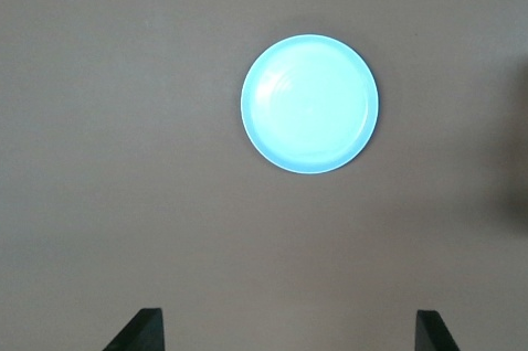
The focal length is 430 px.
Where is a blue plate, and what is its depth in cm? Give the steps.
Position in the image: (308, 93)
Opposite edges: (261, 55), (358, 153)
Size in pixels = √((358 − 261)² + (153 − 55)²) = 138 px
Physical size ≈ 18.6 cm
Depth = focal length × physical size / size in pixels = 430 × 18.6 / 138 = 58.0 cm
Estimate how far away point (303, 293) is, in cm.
63.4
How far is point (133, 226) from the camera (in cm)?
63.1
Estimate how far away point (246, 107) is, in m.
0.58
